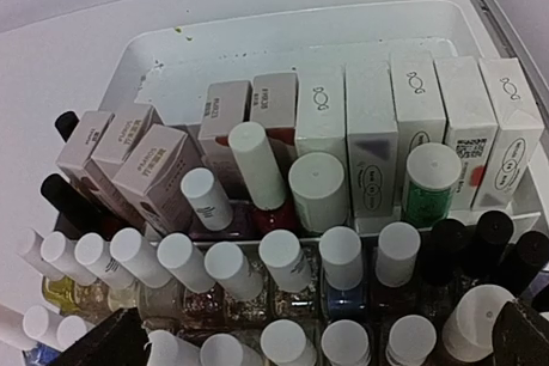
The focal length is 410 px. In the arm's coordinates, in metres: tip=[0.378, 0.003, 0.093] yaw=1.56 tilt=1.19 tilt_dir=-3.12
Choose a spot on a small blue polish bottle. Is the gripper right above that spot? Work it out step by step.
Small blue polish bottle: at (345, 269)
Spot straight below the gripper: (330, 360)
Offset right in the image: about 0.006 m
Offset up in the image: about 0.034 m
Image right, in the arm's axes = (cos(yaw), sin(yaw)) = (cos(1.56), sin(1.56)) = (0.011, 1.000)
Image up, in the arm's axes = (-sin(yaw), cos(yaw)) = (-1.000, 0.011)
Move = offset right * image right + offset up * image up = 0.006 * (0.011, 1.000) + 0.034 * (-1.000, 0.011) = (-0.034, 0.006) m
Goal = tip + move = (0.378, 0.003) + (-0.034, 0.006) = (0.344, 0.009) m
Distance to move = sqrt((-0.034)^2 + 0.006^2) = 0.035 m
Lined up (within 0.02 m)? 0.035 >= 0.02, so no
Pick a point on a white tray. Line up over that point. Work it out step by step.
White tray: at (169, 66)
Spot straight below the gripper: (330, 360)
Offset right in the image: about -0.135 m
Offset up in the image: about 0.238 m
Image right, in the arm's axes = (cos(yaw), sin(yaw)) = (cos(1.56), sin(1.56)) = (0.011, 1.000)
Image up, in the arm's axes = (-sin(yaw), cos(yaw)) = (-1.000, 0.011)
Move = offset right * image right + offset up * image up = -0.135 * (0.011, 1.000) + 0.238 * (-1.000, 0.011) = (-0.239, -0.132) m
Goal = tip + move = (0.378, 0.003) + (-0.239, -0.132) = (0.139, -0.129) m
Distance to move = sqrt((-0.239)^2 + (-0.132)^2) = 0.273 m
Already lined up (within 0.02 m)? 0.273 >= 0.02, so no
